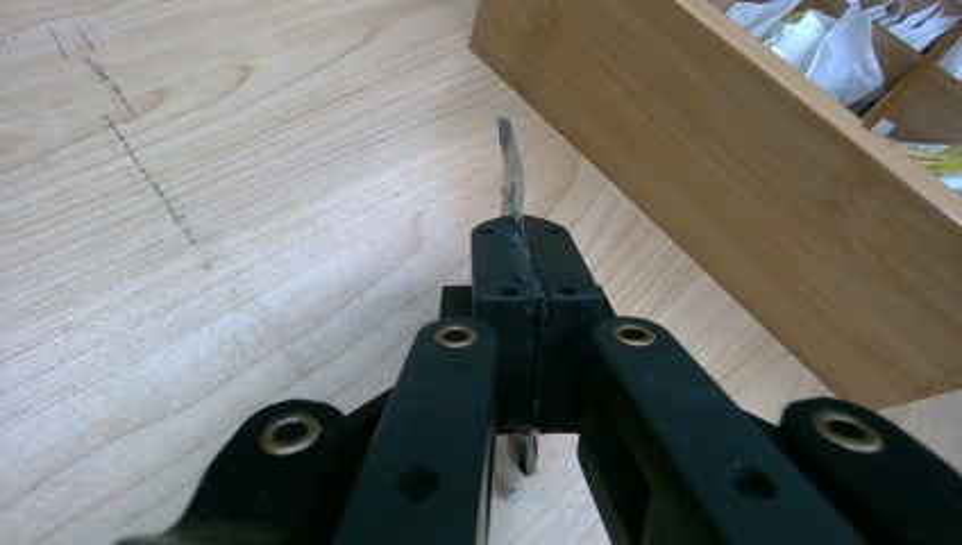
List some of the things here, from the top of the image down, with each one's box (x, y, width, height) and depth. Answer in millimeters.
wooden box: [472, 0, 490, 409]; 157 mm
white paper packet: [805, 7, 80, 100]; 184 mm
white paper packet: [765, 9, 72, 64]; 180 mm

